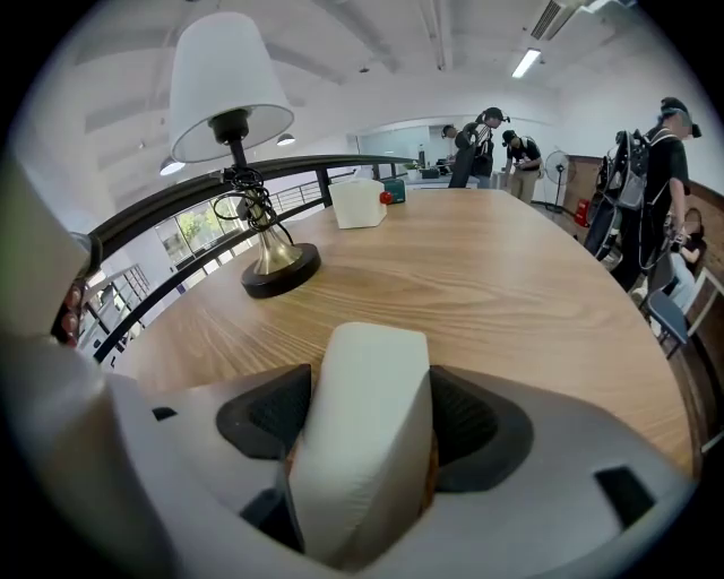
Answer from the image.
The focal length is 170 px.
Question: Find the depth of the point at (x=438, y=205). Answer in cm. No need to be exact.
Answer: Approximately 48 cm.

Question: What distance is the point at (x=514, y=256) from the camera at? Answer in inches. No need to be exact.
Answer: Approximately 8 in.

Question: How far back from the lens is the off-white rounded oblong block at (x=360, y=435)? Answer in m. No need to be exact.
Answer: Approximately 0.06 m.

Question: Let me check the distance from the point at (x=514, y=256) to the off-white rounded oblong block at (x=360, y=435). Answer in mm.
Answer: Approximately 291 mm.

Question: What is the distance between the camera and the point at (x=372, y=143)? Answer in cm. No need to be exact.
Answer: Approximately 403 cm.

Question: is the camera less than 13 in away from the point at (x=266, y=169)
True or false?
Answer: False.

